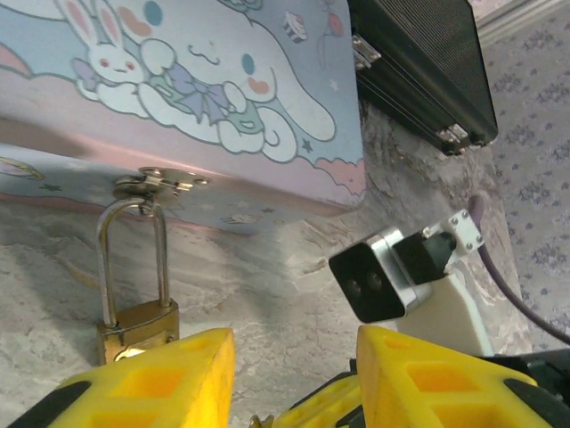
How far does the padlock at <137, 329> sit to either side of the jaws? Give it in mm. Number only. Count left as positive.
58
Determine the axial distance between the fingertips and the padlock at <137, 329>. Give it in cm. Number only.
2.9
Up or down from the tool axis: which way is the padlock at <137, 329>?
down
